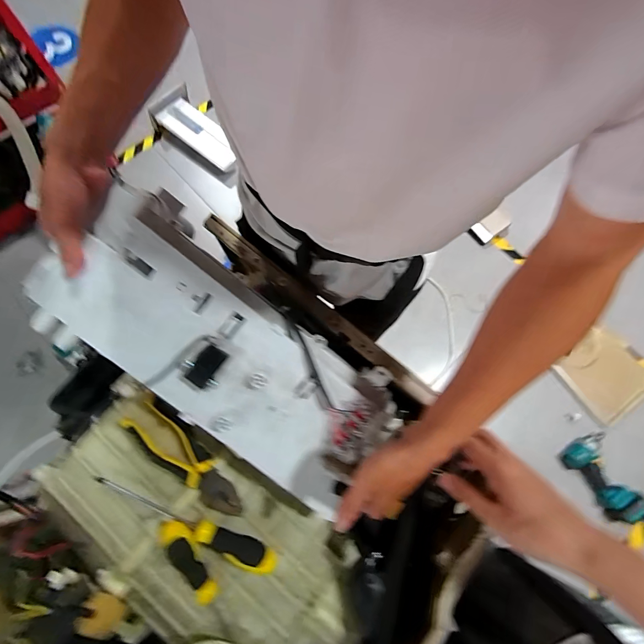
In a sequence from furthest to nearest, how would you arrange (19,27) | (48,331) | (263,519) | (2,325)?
1. (2,325)
2. (19,27)
3. (263,519)
4. (48,331)

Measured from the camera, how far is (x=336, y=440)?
39.8 cm

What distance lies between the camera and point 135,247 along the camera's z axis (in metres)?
0.37

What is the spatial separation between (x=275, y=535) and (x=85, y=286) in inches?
14.99

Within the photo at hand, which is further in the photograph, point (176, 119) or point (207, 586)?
point (176, 119)

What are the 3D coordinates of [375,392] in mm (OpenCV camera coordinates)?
(66, 87, 414)

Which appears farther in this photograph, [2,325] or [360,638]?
[2,325]

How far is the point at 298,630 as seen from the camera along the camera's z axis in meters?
0.41

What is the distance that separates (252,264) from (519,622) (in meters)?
0.58

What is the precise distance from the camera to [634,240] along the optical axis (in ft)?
0.72

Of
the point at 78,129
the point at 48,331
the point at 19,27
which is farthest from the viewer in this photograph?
the point at 19,27

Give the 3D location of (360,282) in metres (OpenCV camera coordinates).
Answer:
(0.051, -0.052, 0.436)

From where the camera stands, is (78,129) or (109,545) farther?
(109,545)

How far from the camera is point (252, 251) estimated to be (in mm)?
466

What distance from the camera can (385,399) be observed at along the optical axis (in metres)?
0.42

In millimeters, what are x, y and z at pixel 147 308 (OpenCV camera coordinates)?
(-196, -15, 375)

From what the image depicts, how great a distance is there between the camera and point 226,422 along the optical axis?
38.4 centimetres

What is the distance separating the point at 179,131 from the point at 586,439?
1.91 m

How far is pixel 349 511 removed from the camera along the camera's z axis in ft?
1.08

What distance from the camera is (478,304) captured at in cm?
135.7

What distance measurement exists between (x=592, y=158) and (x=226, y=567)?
1.741ft

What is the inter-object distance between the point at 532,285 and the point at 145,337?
0.39 metres

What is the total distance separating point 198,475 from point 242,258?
28.8cm
